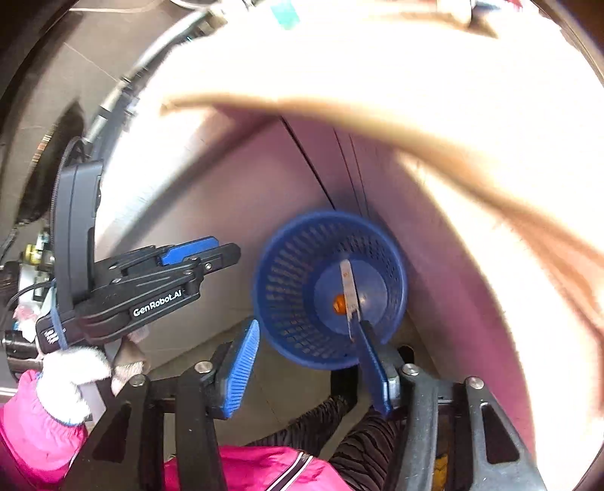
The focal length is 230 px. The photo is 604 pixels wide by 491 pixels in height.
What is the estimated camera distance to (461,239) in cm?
8.0

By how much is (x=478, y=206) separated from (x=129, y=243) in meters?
0.33

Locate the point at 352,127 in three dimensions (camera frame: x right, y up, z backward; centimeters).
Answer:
(2.1, 6.1, -9.1)

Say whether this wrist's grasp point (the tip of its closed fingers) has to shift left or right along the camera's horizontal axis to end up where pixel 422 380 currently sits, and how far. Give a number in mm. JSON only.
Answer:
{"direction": "right", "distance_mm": 39}

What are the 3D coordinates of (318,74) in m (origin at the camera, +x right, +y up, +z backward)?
(0.008, 0.103, -0.098)

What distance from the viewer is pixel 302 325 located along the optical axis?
0.45 metres

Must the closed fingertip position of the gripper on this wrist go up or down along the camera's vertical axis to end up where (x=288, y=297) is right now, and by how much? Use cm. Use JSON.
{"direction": "down", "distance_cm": 3.2}

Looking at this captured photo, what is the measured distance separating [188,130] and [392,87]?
0.17 m

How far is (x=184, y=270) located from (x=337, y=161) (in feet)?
0.85

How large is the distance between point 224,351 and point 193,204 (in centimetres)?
22.4

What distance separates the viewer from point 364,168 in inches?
10.18

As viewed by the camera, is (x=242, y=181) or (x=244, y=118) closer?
(x=244, y=118)

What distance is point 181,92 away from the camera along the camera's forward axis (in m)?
0.15

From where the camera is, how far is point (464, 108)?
6.2 centimetres

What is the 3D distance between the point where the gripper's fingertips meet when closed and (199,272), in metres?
0.08

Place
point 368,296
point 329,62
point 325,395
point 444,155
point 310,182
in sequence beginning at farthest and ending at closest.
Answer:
point 325,395 > point 368,296 > point 310,182 > point 329,62 > point 444,155

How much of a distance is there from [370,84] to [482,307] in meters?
0.12

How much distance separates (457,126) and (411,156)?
0.082ft

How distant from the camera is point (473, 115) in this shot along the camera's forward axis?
60 mm

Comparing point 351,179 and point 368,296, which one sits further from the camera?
point 368,296

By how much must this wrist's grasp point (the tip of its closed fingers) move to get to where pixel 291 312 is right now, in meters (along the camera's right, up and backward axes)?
(-0.025, -0.062, -0.320)

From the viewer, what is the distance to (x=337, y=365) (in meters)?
0.34

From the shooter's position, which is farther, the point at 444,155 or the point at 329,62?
the point at 329,62

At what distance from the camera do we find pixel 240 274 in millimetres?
493

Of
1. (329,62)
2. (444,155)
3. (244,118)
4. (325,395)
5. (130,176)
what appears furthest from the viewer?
(325,395)

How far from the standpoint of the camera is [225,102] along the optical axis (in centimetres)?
12.9

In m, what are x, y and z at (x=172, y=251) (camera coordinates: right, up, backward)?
(-0.106, 0.008, -0.165)
